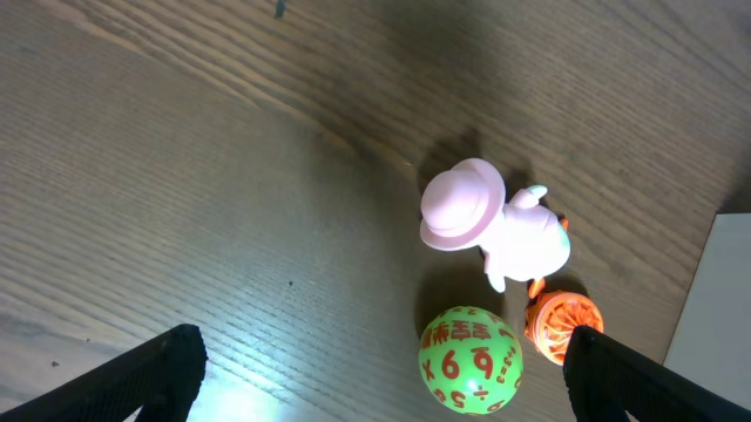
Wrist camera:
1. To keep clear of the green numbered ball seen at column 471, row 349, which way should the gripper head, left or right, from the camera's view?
left
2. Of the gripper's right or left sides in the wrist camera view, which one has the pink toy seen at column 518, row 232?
right
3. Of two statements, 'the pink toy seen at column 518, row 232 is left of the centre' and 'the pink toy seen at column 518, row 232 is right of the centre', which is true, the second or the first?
the second
